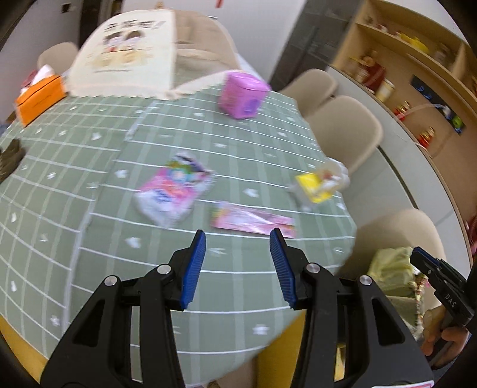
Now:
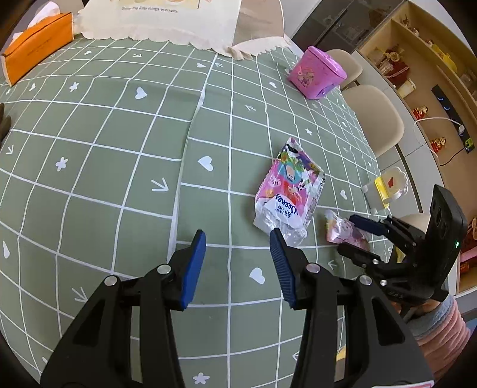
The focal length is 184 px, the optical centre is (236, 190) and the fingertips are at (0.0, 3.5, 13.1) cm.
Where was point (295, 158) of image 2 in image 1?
[187, 165]
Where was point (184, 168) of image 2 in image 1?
[107, 176]
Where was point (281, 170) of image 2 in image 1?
[169, 174]
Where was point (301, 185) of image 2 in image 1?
[188, 184]
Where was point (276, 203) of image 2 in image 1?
[151, 194]
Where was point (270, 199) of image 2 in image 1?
[147, 192]
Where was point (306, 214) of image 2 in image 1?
[186, 203]
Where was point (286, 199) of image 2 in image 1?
[166, 192]
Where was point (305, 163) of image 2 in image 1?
[197, 168]
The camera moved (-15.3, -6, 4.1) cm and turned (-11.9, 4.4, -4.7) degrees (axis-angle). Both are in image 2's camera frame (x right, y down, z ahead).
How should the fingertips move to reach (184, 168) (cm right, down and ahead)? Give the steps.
In image 1: (107, 176)
Lens distortion: too large to triangulate
Estimated depth ≈ 15.0 cm
Right of the camera ≈ -4.4 cm
Down from the camera ≈ -1.9 cm
From the fingertips = (right, down, depth) - fingertips = (-4.4, -1.9, 15.0) - (0.0, 3.5, 13.1) = (-4.4, -5.4, 1.9) cm
Between the fingers? no
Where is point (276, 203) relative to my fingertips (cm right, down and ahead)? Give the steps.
In image 1: (151, 194)
Lens distortion: small
Without the rotation = (151, 194) rotated by (11.9, -4.4, 4.7) degrees = (133, 147)
Disparity in x = 133 - 276 = -143 px
Pixels from centre = 133 - 236 = -103 px
Depth = (focal length * move right - pixels from centre * move ahead) / disparity = (184 * (-15.3) - (-103) * 4.1) / (-143) = (-2815.2 - (-422.3)) / (-143) = -2392.9 / (-143) = 16.7 cm
Right of the camera = (x - centre x) * depth / focal length = (276 - 236) * 16.7 / 184 = 3.6 cm
Down from the camera = (y - centre y) * depth / focal length = (203 - 190) * 16.7 / 184 = 1.2 cm
From the fingertips = (right, down, depth) - fingertips = (3.6, 1.2, 16.7) - (0.0, 3.5, 13.1) = (3.6, -2.3, 3.6) cm
Between the fingers? no
